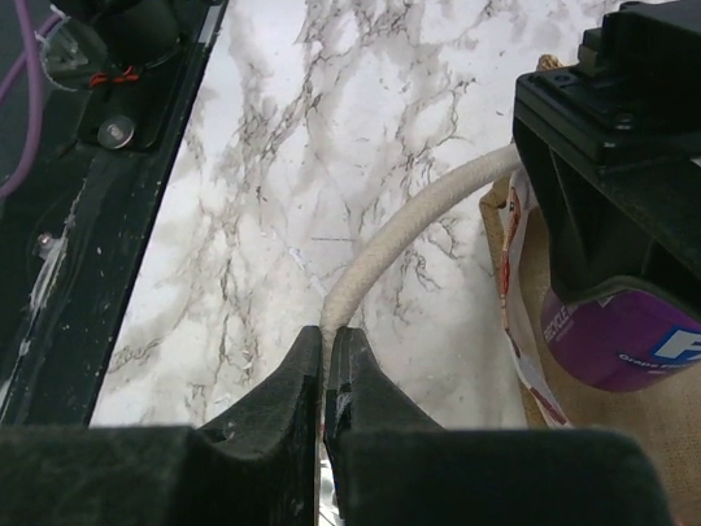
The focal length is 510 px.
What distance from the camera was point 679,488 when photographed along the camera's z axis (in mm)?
287

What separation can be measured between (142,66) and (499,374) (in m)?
0.369

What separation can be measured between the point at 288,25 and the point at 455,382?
12.65 inches

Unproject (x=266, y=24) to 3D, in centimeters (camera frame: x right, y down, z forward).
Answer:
(-7.1, -20.3, 43.8)

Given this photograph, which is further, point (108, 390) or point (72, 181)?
point (72, 181)

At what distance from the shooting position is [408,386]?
0.325m

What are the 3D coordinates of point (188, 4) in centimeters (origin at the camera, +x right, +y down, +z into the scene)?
(-14.1, -22.5, 44.8)

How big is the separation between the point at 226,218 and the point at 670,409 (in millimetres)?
319

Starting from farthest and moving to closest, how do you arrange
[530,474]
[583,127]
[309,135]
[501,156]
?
[309,135] > [501,156] > [583,127] > [530,474]

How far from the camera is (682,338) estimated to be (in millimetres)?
168

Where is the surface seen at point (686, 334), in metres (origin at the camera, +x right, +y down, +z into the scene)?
(0.110, 0.023, 0.164)

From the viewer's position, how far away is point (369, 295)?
0.348 meters

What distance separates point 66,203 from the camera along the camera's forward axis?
399 millimetres

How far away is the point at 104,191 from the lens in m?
0.400

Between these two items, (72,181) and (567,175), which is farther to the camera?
(72,181)

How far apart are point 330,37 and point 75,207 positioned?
24.5 centimetres

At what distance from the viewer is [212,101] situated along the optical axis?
16.46 inches

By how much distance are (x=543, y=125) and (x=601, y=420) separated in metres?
0.241

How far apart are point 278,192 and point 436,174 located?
117mm

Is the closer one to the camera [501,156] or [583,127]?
[583,127]

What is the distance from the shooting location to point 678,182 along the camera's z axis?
0.336ft

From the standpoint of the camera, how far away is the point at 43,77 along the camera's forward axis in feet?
1.458

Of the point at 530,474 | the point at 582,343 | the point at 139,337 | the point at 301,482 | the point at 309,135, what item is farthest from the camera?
the point at 309,135
